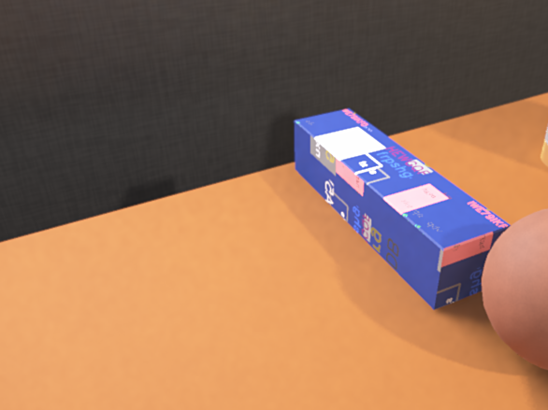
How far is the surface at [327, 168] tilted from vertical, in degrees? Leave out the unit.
0
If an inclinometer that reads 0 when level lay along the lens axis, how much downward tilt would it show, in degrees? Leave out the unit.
33
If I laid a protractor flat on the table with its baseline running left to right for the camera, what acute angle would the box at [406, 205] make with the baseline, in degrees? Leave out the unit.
66
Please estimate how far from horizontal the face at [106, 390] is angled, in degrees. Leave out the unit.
0
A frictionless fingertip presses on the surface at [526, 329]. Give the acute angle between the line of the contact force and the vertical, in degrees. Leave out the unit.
90
